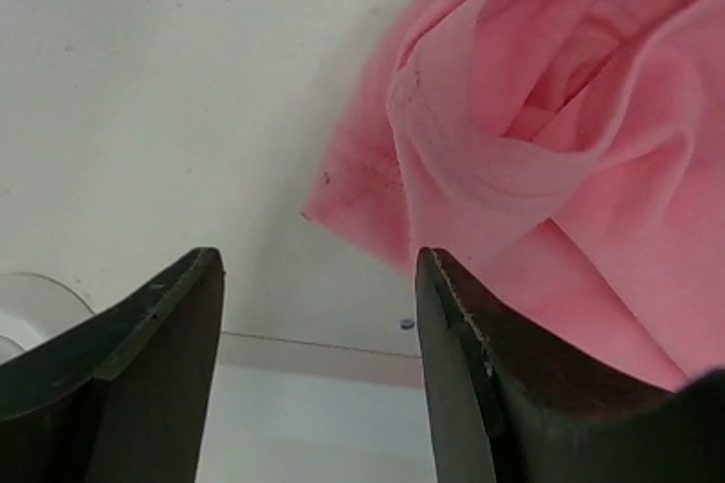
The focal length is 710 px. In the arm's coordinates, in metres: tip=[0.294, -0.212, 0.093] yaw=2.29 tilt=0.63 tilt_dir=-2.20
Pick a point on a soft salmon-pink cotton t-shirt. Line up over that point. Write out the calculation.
Soft salmon-pink cotton t-shirt: pixel (659, 150)
Going straight down, the gripper lands at: (359, 163)
Error right in the picture ≈ 0.084 m
Error up in the picture ≈ 0.010 m
Picture right, in the arm's axes = (cos(yaw), sin(yaw)) = (cos(2.29), sin(2.29)) = (-0.659, 0.752)
Picture up, in the arm's axes = (-sin(yaw), cos(yaw)) = (-0.752, -0.659)
Move = error right × picture right + error up × picture up = 0.084 × (-0.659, 0.752) + 0.010 × (-0.752, -0.659) = (-0.063, 0.057) m
New position = tip + move = (0.294, -0.212) + (-0.063, 0.057) = (0.231, -0.155) m
Distance to move = √((-0.063)² + 0.057²) = 0.085 m
Lined up already (within 0.02 m)? 0.085 ≥ 0.02, so no
